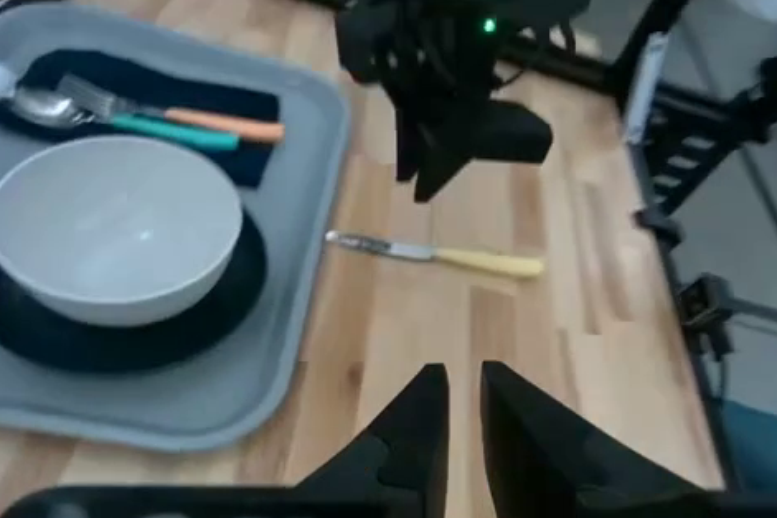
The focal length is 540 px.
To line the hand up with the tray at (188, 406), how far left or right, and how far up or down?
Shift it 172 mm left and 144 mm down.
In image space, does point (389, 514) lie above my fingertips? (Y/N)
N.
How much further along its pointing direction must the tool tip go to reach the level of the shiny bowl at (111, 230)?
Still 294 mm.
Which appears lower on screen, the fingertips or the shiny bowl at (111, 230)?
In the photo, the fingertips appear lower than the shiny bowl at (111, 230).
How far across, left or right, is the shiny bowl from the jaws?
For the shiny bowl: 244 mm left.
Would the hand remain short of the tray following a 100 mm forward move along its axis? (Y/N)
Y
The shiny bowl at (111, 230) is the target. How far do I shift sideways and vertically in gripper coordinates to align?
It's 244 mm left and 35 mm down.
